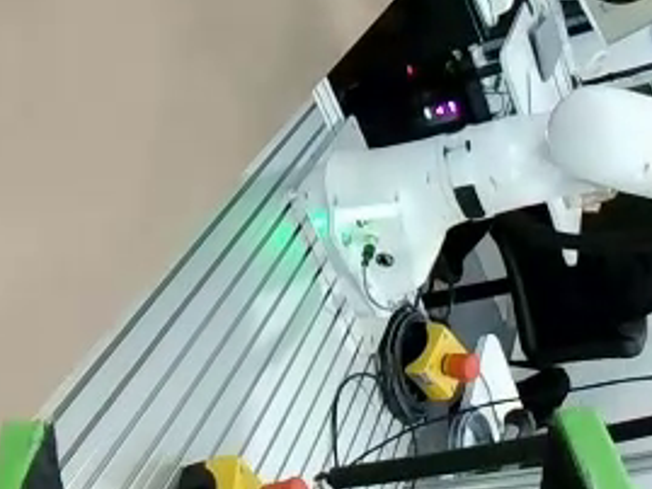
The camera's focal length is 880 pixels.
closer one? the point at (415, 35) / the point at (410, 284)
Answer:
the point at (410, 284)
closer one? the point at (342, 255) / the point at (275, 451)
Answer:
the point at (275, 451)
closer one? the point at (44, 170) / the point at (355, 175)
Answer:
the point at (44, 170)
